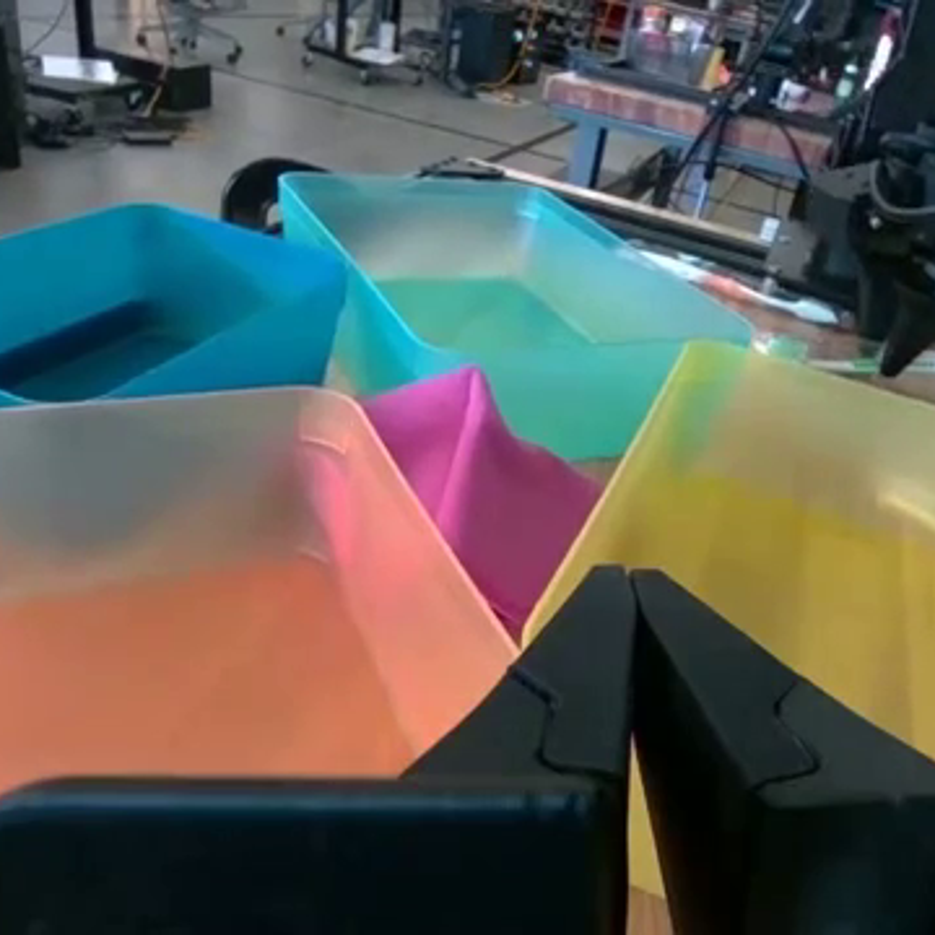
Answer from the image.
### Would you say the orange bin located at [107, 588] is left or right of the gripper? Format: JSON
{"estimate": "left"}

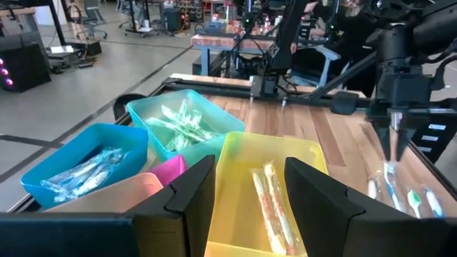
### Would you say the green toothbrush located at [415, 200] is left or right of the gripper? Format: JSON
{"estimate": "right"}

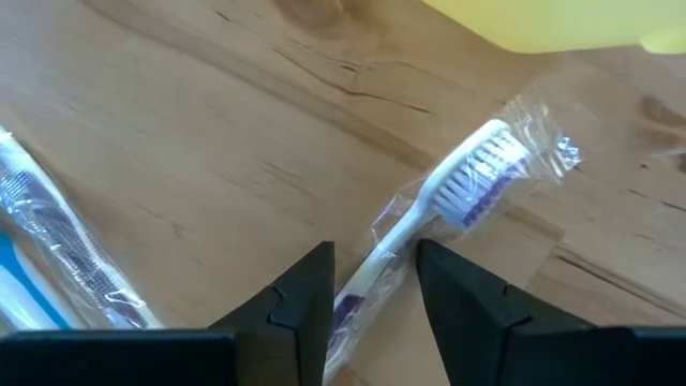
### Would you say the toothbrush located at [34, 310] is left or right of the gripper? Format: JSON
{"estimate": "left"}

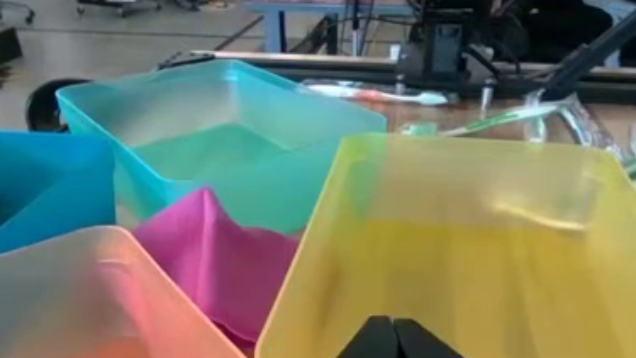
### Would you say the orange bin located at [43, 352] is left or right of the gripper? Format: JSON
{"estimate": "left"}

